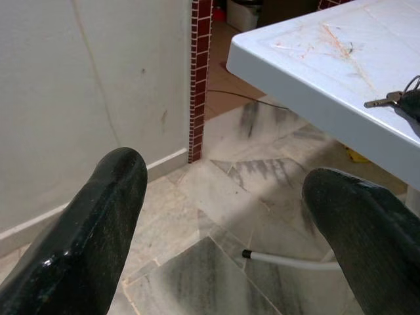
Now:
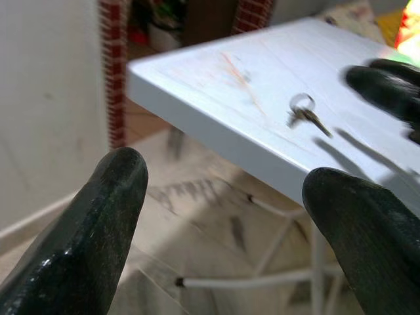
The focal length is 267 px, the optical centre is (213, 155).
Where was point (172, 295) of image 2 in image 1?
[239, 265]
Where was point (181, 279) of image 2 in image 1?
[248, 251]
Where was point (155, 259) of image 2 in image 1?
[224, 229]
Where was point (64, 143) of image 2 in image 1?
[152, 114]
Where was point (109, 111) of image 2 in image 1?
[192, 87]
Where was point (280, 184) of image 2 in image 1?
[387, 160]
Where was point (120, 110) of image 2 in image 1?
[203, 86]
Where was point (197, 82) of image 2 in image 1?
[299, 54]
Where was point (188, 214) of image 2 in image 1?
[258, 192]
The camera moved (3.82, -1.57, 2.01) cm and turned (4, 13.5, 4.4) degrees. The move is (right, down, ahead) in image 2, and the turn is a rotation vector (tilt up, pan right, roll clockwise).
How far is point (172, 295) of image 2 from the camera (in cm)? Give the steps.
Same point in image 1: (239, 265)
Lens distortion: small
Corrected for the turn = (239, 265) rotated by (-4, -13.5, -4.4) degrees = (185, 288)
Parallax in x = 185 - 172 = 13 px
Pixels from centre = 185 - 213 = -28 px
Depth = (focal length * move right - pixels from centre * move ahead) / parallax = (267 * 3.82 - (-28) * 2.01) / 13 = (1019.94 - (-56.28)) / 13 = 1076.22 / 13 = 82.8 cm
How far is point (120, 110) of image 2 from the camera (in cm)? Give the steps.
Same point in image 1: (203, 86)
Lens distortion: small
Corrected for the turn = (203, 86) rotated by (-4, -13.5, -4.4) degrees = (134, 107)
Parallax in x = 134 - 120 = 14 px
Pixels from centre = 134 - 213 = -79 px
Depth = (focal length * move right - pixels from centre * move ahead) / parallax = (267 * 3.82 - (-79) * 2.01) / 14 = (1019.94 - (-158.79)) / 14 = 1178.73 / 14 = 84.2 cm
